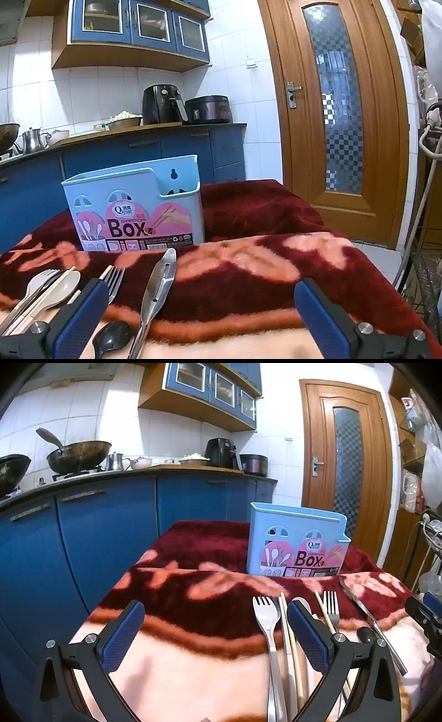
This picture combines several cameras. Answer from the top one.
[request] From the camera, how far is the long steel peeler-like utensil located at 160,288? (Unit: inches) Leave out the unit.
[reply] 7.0
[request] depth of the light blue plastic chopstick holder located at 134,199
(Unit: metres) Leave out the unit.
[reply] 0.258
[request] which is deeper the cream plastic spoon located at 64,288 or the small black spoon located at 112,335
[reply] cream plastic spoon
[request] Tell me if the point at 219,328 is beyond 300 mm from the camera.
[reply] nope
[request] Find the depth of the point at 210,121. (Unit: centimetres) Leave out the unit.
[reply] 147.6
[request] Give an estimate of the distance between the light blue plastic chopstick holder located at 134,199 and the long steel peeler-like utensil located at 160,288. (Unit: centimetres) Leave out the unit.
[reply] 11.9
